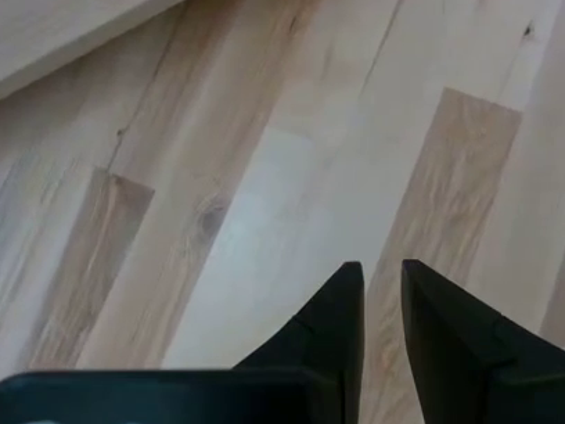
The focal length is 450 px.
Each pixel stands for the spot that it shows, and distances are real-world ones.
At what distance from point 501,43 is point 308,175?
137 mm

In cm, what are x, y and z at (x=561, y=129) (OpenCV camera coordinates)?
(15.5, -4.6, 23.1)

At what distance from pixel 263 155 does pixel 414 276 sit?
0.174 metres

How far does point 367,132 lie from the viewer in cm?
25.0

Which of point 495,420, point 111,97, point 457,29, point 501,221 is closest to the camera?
point 495,420

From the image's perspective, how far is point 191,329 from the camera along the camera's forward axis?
0.818ft

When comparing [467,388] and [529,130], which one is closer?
[467,388]

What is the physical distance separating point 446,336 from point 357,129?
0.194 metres

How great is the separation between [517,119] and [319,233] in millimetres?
128

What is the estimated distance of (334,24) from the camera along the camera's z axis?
0.264m

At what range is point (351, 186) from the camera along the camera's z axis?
247 millimetres

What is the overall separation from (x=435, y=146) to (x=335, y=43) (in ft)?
0.279

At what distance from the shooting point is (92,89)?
28.3cm

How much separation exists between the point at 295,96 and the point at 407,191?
85mm

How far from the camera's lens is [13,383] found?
3.8cm

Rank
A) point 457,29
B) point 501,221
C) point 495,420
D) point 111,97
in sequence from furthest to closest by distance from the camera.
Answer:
point 111,97 → point 457,29 → point 501,221 → point 495,420

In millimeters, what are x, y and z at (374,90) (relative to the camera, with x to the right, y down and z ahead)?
(53, -70, 253)

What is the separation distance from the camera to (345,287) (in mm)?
88

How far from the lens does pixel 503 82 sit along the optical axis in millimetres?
241

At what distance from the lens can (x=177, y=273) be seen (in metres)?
0.256

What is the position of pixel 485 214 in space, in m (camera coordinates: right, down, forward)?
(0.110, 0.001, 0.231)

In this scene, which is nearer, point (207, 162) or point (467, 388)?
point (467, 388)

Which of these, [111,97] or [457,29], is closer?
[457,29]
